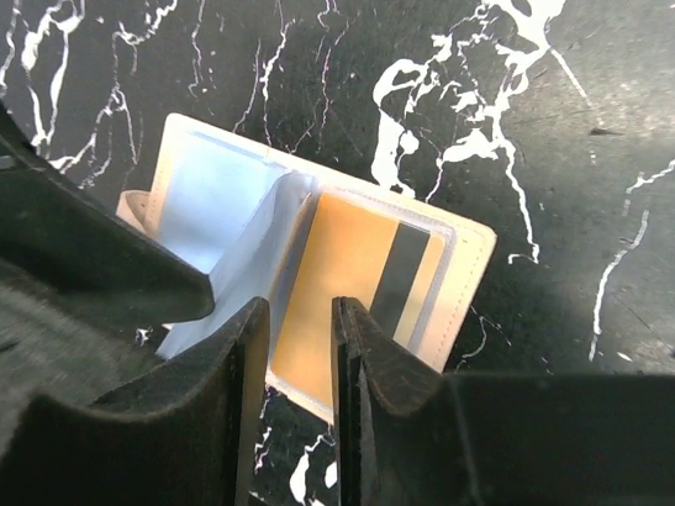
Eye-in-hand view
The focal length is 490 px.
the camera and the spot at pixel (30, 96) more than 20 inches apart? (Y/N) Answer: N
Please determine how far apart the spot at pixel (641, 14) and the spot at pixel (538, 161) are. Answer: 2.1 inches
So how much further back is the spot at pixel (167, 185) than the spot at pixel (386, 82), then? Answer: 1.8 inches
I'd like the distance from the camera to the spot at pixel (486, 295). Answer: 7.2 inches
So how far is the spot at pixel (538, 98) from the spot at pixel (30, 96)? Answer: 10.5 inches
